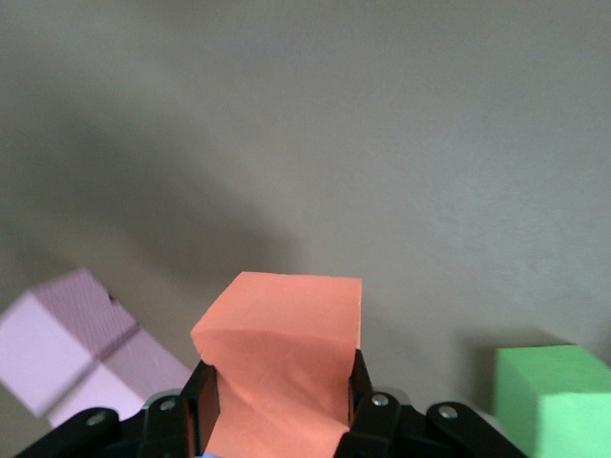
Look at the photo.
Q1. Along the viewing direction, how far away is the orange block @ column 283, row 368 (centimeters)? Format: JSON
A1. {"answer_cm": 13}

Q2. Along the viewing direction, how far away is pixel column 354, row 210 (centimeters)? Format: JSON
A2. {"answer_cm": 27}

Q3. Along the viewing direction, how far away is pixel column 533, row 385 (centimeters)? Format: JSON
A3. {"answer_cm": 24}

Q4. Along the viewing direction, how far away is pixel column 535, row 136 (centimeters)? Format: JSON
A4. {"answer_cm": 26}

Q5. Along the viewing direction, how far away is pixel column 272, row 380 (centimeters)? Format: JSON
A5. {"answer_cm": 13}

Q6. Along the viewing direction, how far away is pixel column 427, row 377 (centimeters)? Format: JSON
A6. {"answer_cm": 29}

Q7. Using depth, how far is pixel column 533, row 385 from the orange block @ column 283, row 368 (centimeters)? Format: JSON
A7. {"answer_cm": 19}

